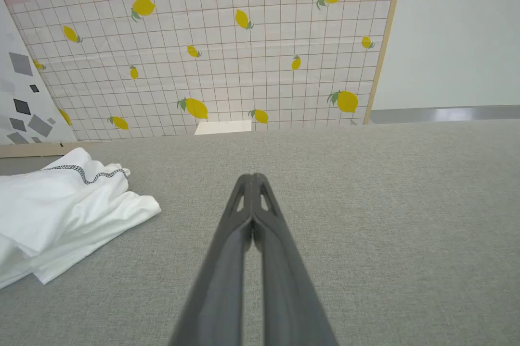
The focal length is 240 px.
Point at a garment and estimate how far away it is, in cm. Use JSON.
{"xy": [38, 221], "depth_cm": 19.4}
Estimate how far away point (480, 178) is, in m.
0.290
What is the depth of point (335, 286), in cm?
20.4
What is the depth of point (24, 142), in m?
1.058
